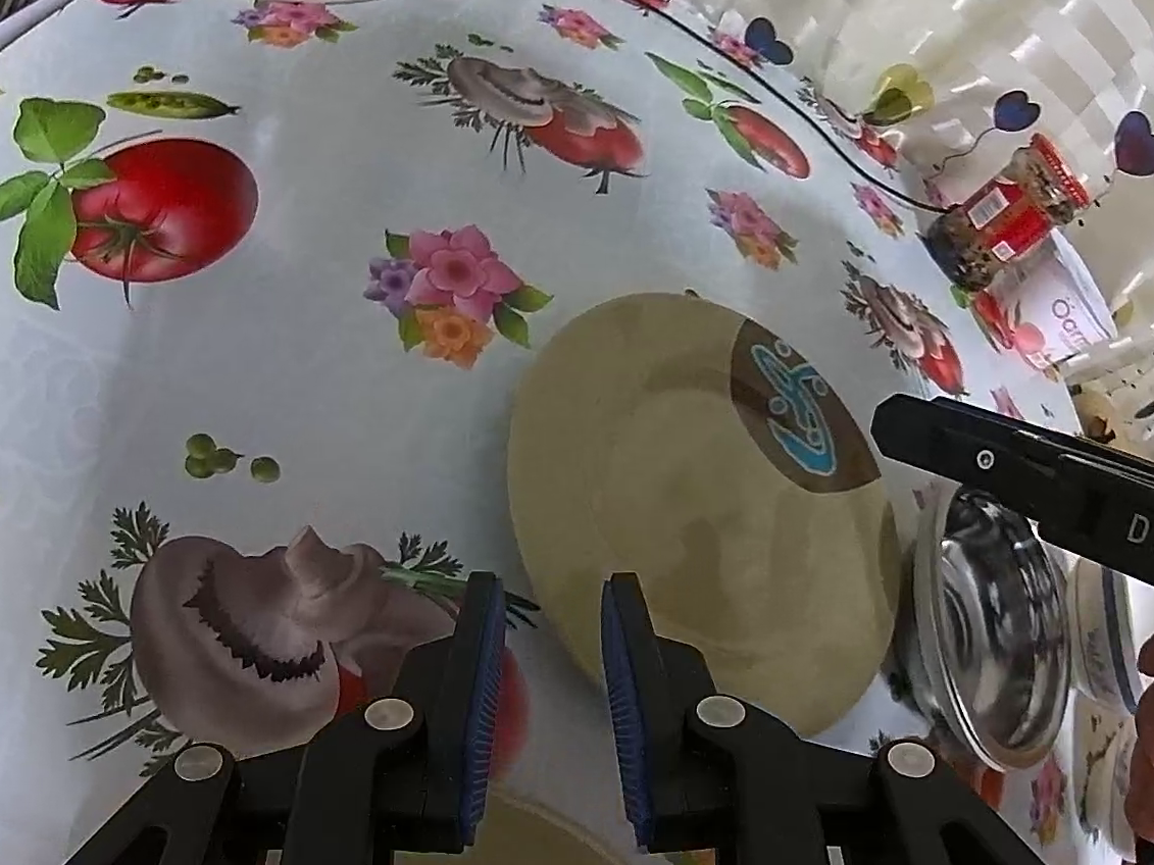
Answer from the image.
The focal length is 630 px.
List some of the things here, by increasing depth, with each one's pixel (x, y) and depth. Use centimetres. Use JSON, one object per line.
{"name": "beige plate", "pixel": [675, 442], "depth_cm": 19.8}
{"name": "metal bowl", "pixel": [984, 635], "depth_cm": 22.9}

